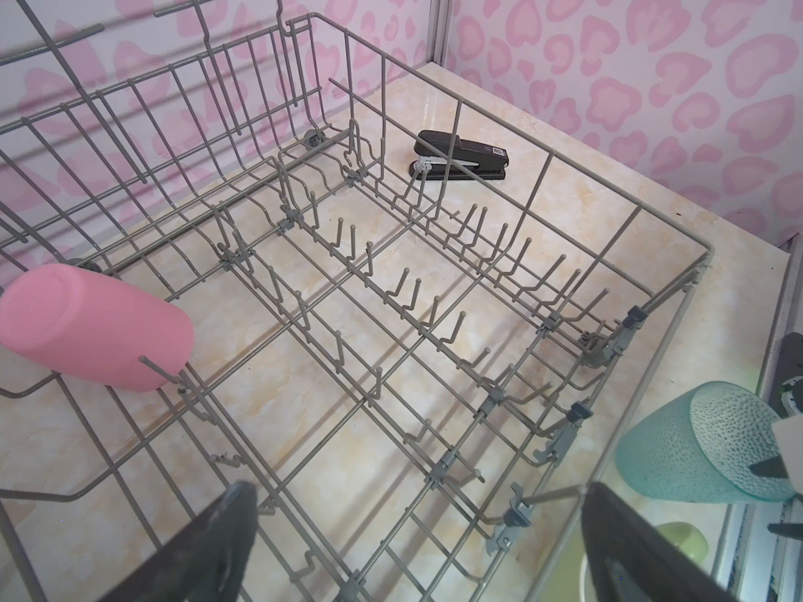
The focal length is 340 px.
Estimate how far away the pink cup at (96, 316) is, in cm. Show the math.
Physical size: about 7.2 cm
Opposite edges: (80, 377), (108, 277)
Apparent size = sqrt((108 - 80)^2 + (377 - 277)^2) = 104 px
Depth = focal length * physical size / apparent size = 340 * 7.2 / 104 = 23.5 cm
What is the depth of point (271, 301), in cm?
38.3
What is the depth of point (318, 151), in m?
0.508
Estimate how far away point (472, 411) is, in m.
0.347
